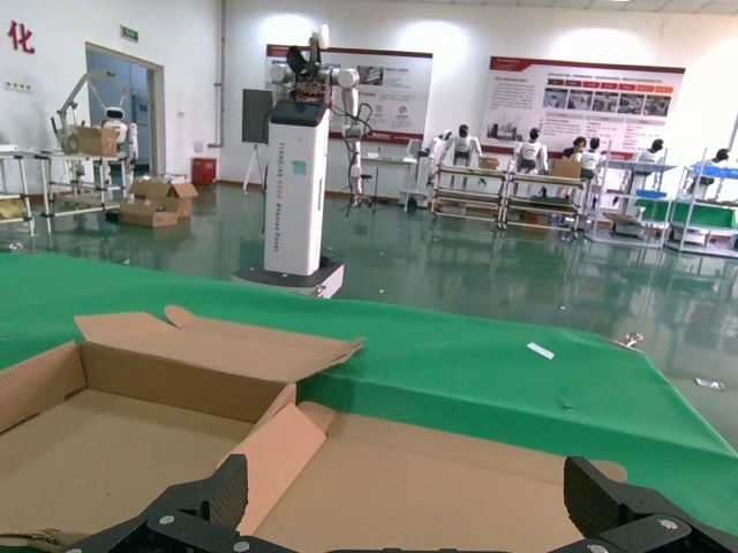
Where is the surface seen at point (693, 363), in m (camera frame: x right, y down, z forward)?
(1.898, 0.498, 2.633)

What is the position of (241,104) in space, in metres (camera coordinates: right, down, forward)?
(-1.967, -2.652, 6.809)

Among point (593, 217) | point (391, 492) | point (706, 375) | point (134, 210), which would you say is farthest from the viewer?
point (593, 217)

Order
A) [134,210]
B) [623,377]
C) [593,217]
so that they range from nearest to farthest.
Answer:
1. [623,377]
2. [134,210]
3. [593,217]

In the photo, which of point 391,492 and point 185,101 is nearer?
point 391,492

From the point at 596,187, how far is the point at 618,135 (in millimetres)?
867

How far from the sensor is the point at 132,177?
529.6 centimetres

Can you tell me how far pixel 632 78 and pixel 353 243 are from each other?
4.463 m

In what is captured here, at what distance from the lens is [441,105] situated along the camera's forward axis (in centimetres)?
637.7

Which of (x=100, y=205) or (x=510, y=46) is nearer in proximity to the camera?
(x=100, y=205)

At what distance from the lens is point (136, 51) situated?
5.582 meters

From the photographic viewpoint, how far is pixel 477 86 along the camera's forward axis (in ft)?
20.534

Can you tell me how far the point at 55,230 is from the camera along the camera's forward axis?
13.792 feet

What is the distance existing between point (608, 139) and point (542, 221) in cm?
145.4

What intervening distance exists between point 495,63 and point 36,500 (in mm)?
6875

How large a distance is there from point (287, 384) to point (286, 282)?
2.120 metres

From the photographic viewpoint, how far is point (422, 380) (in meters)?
0.561

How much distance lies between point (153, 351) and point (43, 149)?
541.2 cm

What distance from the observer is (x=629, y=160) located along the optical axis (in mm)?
6017

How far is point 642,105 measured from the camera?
594.2 centimetres

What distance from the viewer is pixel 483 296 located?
344.7 centimetres

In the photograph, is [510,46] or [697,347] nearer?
[697,347]

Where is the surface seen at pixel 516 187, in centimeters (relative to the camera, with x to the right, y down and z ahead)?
(194.4, -123.9, 607.0)
